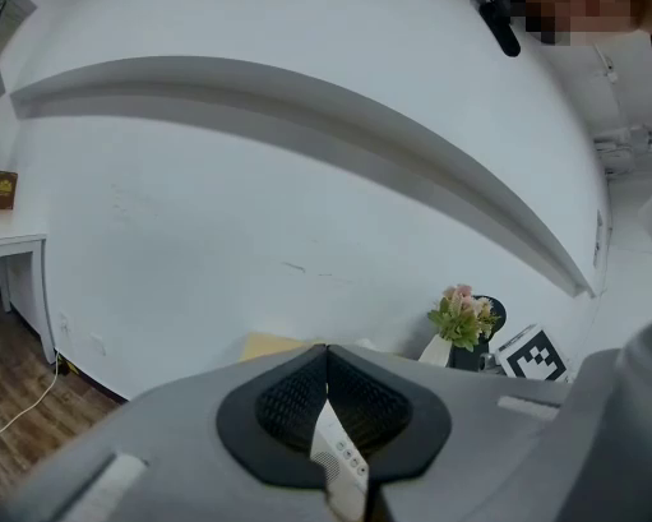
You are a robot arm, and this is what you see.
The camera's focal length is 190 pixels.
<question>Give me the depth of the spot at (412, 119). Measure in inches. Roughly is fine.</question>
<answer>The spot at (412, 119) sits about 18in away.</answer>
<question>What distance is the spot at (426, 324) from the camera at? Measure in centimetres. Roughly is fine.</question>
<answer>76cm from the camera.</answer>
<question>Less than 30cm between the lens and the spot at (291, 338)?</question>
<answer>No.</answer>
